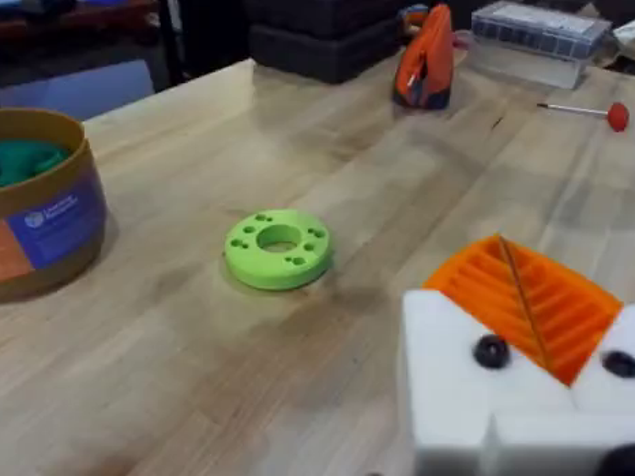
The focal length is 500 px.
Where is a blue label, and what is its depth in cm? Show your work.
Position in the image: (55, 225)
Edge pixels: (20, 246), (103, 201)
Apparent span = √((103 - 20)² + (246 - 201)²) = 94 px
Real span ≈ 6.8 cm
Distance from the camera = focal length · real span / apparent span = 500 · 6.8 / 94 = 36.2 cm
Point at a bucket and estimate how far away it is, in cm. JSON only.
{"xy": [25, 228], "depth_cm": 33.8}
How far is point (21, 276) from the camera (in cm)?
35.6
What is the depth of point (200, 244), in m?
0.438
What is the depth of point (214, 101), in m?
0.676
